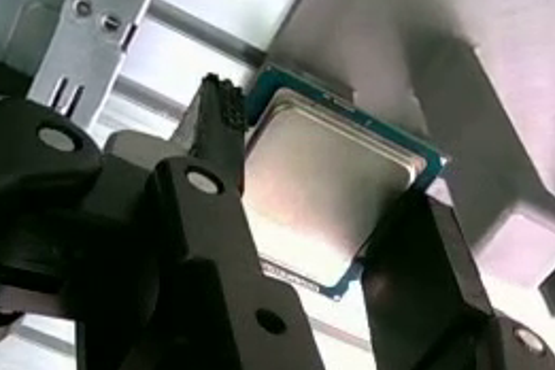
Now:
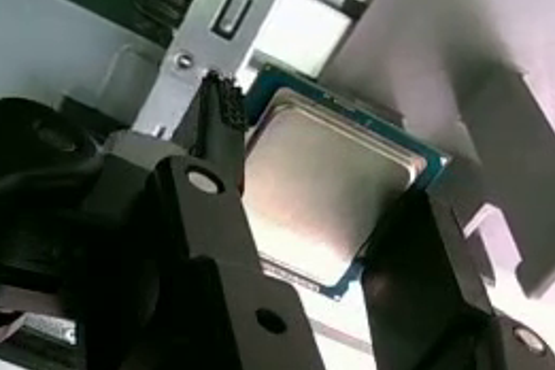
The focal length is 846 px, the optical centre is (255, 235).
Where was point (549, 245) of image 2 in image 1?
[483, 210]
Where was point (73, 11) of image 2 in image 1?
out of view
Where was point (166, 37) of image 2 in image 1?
out of view
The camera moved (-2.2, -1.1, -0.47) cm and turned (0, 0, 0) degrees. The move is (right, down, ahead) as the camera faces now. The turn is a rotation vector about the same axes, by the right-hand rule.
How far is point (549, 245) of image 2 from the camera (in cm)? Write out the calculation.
Match in image 1: (483, 210)
Lens distortion: small
With the camera's turn undone = (483, 210) rotated by (0, 0, 0) degrees = (483, 210)
Disparity in x = 483 - 549 = -66 px
Pixels from centre = 483 - 255 = 228 px
Depth = (focal length × move right - pixels from centre × move ahead) / disparity = (846 × (-2.2) - 228 × (-0.47)) / (-66) = (-1861.2 - (-107.16)) / (-66) = -1754.04 / (-66) = 26.6 cm
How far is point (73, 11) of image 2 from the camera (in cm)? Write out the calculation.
Match in image 1: out of view, so can't triangulate
Depth by eye ≈ 19.9 cm
